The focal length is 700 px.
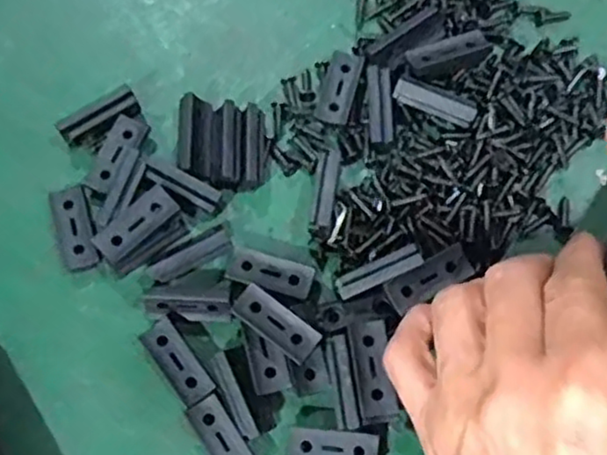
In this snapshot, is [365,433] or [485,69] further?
[485,69]

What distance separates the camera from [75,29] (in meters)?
0.324

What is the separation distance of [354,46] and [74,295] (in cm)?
16.2

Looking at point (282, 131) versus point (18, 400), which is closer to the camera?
point (18, 400)

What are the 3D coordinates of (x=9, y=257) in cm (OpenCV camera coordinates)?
(-12.1, 1.3, 29.0)

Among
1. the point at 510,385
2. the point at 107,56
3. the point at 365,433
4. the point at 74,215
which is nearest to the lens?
the point at 510,385

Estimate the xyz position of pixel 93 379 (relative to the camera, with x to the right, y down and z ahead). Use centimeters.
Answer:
(-8.3, 6.1, 27.9)

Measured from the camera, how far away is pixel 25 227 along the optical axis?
29.3cm

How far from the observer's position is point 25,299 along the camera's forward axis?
0.941 ft

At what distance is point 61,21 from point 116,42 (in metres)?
0.029

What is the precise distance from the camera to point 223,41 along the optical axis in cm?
32.1

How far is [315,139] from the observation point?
0.999 feet

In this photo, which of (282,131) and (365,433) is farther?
(282,131)

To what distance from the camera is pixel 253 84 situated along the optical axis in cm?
31.3

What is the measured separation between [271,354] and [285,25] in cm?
15.0

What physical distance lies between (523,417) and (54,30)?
0.855 feet

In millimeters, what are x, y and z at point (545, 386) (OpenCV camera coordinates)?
(68, 45, 197)

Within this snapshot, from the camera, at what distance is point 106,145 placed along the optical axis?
30.1 cm

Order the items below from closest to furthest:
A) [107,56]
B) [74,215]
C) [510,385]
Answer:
[510,385]
[74,215]
[107,56]

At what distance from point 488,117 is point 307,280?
0.338 feet

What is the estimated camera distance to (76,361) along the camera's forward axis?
28.1 cm

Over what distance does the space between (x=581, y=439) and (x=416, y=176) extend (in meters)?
0.132

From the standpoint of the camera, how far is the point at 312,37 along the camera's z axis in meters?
0.320
